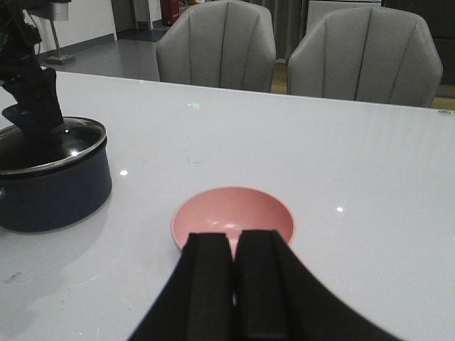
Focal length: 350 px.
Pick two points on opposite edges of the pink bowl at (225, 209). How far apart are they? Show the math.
Actual size ≈ 13.1 cm
Edges: (172, 220), (293, 220)
Apparent size = 293 − 172 = 121 px
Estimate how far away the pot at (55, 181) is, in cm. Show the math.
Actual size ≈ 12.8 cm
Edges: (55, 128), (55, 228)
Apparent size = 228 − 128 = 100 px
Depth = focal length × actual size ÷ apparent size = 350 × 12.8 ÷ 100 = 44.8 cm
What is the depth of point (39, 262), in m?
0.406
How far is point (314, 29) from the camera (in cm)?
121.1
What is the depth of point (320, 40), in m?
1.212
